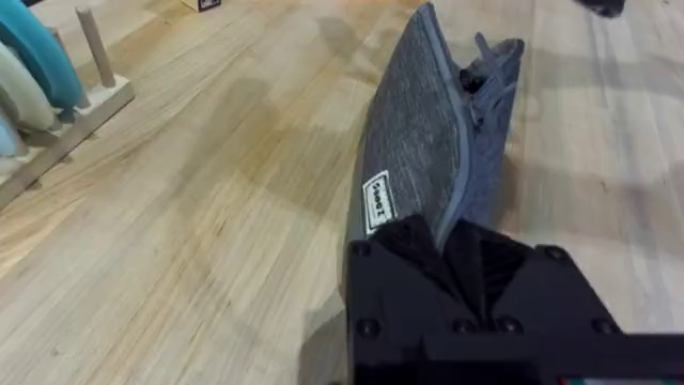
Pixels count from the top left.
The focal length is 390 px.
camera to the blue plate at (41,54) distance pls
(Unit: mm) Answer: 205 mm
